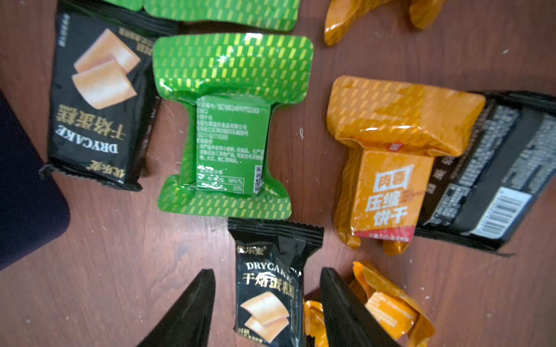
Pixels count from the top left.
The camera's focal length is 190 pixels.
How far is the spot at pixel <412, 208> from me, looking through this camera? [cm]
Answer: 9.1 centimetres, roughly.
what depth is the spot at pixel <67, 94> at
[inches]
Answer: The depth is 3.4 inches.
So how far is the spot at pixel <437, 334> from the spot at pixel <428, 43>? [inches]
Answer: ~6.8 inches
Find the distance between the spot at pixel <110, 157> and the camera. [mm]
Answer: The depth is 92 millimetres.
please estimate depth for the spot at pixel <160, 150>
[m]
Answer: 0.107 metres from the camera.
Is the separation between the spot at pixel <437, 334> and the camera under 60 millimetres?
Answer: Nope
